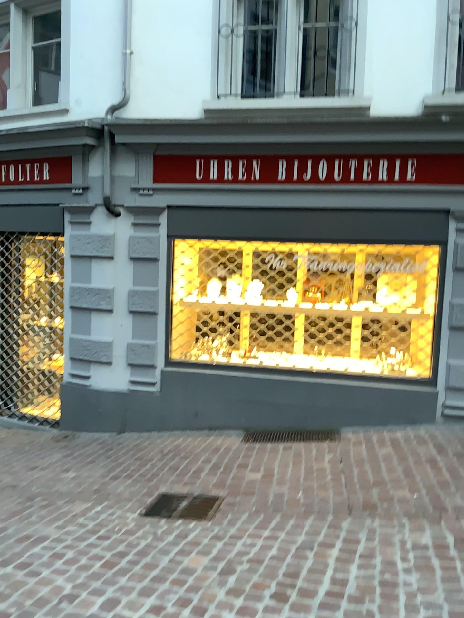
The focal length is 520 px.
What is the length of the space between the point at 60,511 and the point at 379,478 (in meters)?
2.21

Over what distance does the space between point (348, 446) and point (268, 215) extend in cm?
222

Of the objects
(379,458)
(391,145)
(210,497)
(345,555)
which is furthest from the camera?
(391,145)

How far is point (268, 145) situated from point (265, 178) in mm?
317

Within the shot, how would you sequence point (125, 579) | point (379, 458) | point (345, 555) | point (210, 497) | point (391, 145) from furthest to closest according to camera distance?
point (391, 145) → point (379, 458) → point (210, 497) → point (345, 555) → point (125, 579)

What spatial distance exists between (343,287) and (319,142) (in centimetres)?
134

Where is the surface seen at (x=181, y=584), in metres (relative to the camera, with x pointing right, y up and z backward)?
(-0.24, -1.34, -2.44)

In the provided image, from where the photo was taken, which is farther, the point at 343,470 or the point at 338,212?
the point at 338,212

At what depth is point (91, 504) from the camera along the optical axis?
11.6ft

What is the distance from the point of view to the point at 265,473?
3.90 m

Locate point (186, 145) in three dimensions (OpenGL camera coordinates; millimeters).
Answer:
(-423, 1483, -4848)

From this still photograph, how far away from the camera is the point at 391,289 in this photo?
4.79 m

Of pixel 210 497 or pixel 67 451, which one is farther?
pixel 67 451

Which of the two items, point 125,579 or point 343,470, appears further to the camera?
point 343,470

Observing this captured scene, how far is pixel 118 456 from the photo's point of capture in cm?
443

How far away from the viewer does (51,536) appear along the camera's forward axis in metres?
3.09

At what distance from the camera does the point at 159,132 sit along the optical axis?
485 centimetres

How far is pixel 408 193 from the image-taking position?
15.2 ft

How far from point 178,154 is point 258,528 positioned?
3426 millimetres

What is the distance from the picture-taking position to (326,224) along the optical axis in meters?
4.83

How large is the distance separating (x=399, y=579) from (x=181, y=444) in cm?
257

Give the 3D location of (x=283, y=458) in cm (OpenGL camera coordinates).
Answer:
(41, -125, -411)

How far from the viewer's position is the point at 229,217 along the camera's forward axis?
4973 millimetres
